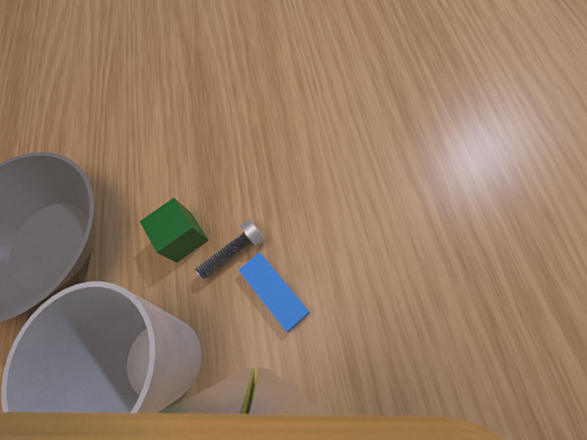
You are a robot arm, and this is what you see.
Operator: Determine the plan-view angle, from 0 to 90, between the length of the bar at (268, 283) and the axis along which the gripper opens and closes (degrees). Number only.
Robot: 49
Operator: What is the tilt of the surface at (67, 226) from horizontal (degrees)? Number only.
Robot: 0
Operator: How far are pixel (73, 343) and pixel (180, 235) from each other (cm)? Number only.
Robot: 9.7
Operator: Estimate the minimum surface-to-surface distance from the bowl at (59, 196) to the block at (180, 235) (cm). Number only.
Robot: 3.4
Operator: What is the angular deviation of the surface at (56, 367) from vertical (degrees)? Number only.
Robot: 9
